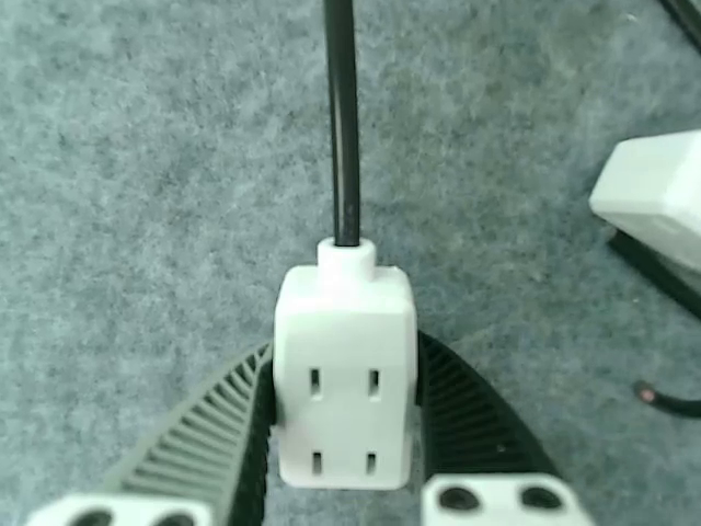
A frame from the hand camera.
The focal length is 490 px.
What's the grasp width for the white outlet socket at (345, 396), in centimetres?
Roughly 3.0 centimetres.
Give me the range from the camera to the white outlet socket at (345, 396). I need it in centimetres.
Roughly 10.4 centimetres.
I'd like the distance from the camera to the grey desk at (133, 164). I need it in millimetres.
Roughly 132 millimetres.
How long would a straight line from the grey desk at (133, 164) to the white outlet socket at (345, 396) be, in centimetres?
Roughly 8.4 centimetres.
